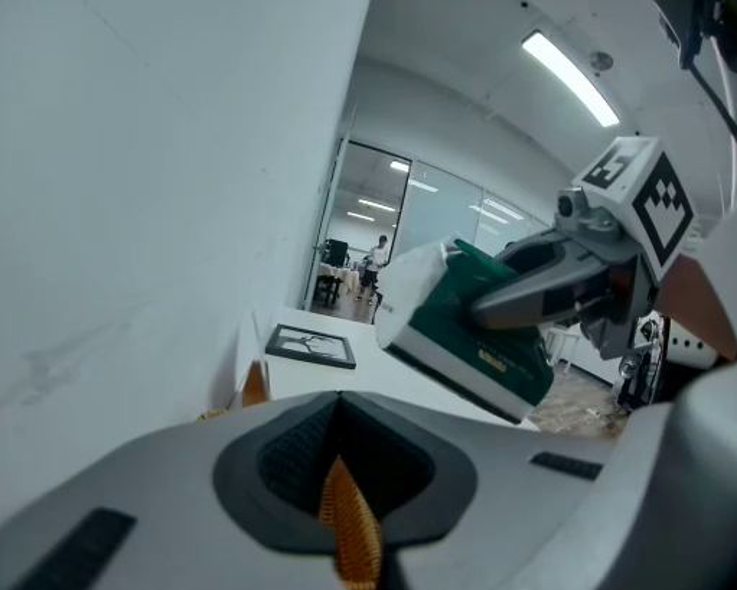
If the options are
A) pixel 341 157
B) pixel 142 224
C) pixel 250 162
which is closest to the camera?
pixel 142 224

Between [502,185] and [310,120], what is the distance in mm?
2737

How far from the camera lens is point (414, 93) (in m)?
1.771

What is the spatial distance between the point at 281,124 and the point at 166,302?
0.263 m

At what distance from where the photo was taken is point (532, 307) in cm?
12.8

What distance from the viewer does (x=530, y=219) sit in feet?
8.263

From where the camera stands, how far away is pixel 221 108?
0.092 meters

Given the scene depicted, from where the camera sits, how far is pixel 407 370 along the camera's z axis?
54.4cm

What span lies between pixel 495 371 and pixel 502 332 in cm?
2.9

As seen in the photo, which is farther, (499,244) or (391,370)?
(499,244)

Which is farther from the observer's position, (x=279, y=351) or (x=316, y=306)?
(x=316, y=306)

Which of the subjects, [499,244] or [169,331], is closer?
[169,331]

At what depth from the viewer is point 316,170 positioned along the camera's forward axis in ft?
2.657

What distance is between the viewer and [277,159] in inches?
9.98

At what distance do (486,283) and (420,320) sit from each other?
0.061 meters

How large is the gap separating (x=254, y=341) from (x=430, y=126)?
2577 millimetres

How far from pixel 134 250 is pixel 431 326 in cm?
17.1

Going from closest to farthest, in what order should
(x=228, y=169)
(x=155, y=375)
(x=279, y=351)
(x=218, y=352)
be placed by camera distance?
(x=155, y=375), (x=228, y=169), (x=218, y=352), (x=279, y=351)

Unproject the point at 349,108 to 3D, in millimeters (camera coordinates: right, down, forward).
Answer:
(-125, -1794, 1698)

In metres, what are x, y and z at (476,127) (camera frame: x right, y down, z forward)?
(1.292, -1.868, 2.017)

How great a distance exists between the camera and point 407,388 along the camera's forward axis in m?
0.457

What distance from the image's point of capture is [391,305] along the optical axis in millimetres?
168

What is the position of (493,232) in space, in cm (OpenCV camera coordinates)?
(152.9, -73.0, 245.0)
